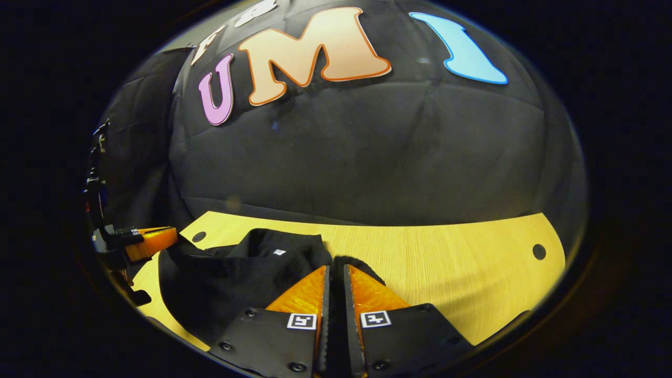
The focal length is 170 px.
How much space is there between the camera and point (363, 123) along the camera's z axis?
1.034 feet

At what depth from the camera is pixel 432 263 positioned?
0.21 m

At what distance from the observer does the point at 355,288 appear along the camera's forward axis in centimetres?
10.1

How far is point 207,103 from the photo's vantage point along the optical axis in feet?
1.37

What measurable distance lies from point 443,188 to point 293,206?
39.6 cm

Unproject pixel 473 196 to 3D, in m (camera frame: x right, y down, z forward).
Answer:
(0.315, -0.023, 0.293)

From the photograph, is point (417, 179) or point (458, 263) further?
point (417, 179)

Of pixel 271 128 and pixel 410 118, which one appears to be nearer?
pixel 410 118

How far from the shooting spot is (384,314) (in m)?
0.06

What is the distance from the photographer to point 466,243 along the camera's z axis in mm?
216

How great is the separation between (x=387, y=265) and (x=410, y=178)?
0.21 meters

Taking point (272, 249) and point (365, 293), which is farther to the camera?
point (272, 249)

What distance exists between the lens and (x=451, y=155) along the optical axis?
0.28 meters

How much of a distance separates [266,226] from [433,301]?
359mm

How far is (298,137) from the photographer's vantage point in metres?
0.38

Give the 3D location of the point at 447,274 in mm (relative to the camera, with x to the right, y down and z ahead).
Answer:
(156, 107, 180)

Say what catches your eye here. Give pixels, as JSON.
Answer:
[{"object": "black garment", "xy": [236, 278]}]

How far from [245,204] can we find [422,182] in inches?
22.06
